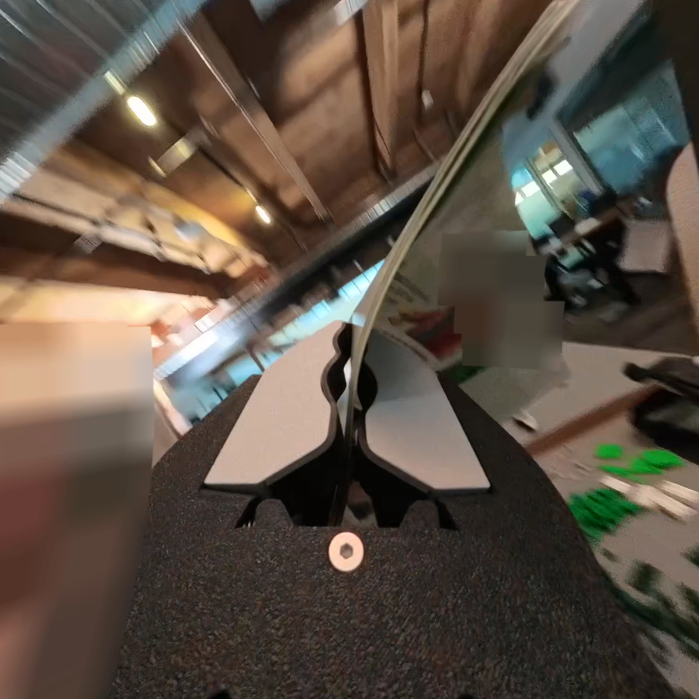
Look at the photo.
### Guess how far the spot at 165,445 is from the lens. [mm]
In camera coordinates, the spot at 165,445 has a depth of 4432mm.

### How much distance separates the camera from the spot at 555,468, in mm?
The z-distance from the camera to the spot at 555,468 is 527mm.

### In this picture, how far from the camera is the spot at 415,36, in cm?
Measured from the camera, the spot at 415,36 is 303.3cm away.

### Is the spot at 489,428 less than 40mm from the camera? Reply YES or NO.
NO

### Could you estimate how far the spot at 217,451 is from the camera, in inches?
From the viewpoint of this photo, the spot at 217,451 is 2.8in away.

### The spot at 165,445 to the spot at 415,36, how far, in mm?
The direct distance between the spot at 165,445 and the spot at 415,36 works out to 5997mm.

